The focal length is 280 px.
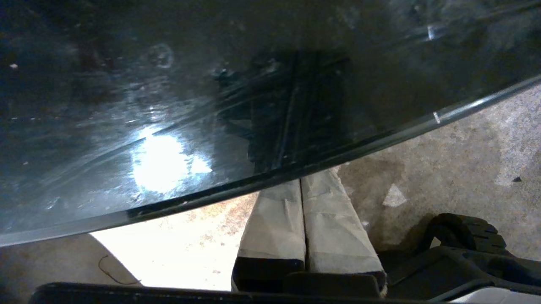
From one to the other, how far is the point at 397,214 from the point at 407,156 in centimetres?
11.6

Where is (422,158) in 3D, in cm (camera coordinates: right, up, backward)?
(28.4, -0.1, -50.7)

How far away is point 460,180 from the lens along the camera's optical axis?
51.3 cm

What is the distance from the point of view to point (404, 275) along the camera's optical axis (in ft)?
1.168

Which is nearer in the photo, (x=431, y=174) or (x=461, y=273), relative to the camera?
(x=461, y=273)

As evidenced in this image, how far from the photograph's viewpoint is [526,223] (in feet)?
1.726

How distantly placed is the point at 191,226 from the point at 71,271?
28.2 cm

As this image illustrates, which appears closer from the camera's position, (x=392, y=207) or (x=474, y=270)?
(x=474, y=270)

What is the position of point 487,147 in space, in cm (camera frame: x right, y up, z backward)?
(40.0, 1.9, -49.9)

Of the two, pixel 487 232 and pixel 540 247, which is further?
pixel 540 247

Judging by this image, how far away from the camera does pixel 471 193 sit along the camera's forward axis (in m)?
0.518

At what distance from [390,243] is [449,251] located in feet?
0.707

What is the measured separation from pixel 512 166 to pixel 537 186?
63 millimetres

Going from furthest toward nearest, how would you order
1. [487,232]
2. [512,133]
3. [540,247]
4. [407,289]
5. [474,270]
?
[540,247]
[512,133]
[487,232]
[407,289]
[474,270]

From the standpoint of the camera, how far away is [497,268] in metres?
0.338

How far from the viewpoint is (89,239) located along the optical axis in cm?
56.1

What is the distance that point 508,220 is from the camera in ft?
1.727

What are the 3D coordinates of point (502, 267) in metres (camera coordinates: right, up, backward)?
(0.289, -0.137, -0.337)

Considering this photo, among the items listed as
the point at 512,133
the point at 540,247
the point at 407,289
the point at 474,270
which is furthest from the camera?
the point at 540,247

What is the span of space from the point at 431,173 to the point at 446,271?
0.243m

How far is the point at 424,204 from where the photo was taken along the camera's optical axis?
52.6cm

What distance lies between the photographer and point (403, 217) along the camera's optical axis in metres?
0.532
